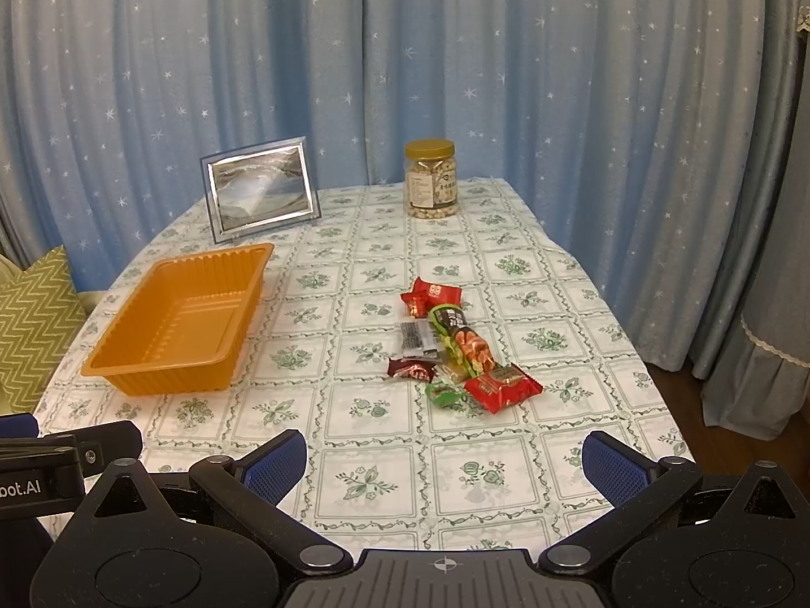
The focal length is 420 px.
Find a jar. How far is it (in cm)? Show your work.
Location: (431, 192)
Edges: (405, 180), (455, 177)
Size in pixels = √((455 - 405)² + (180 - 177)²) = 50 px
True size ≈ 9.3 cm
Distance = focal length · true size / size in pixels = 420 · 9.3 / 50 = 78.1 cm
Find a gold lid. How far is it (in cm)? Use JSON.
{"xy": [425, 149], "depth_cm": 71.0}
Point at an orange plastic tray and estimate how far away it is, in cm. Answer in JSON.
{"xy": [177, 333], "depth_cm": 50.9}
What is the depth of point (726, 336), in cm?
127.9
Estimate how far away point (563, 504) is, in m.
0.317
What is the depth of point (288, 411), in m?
0.404
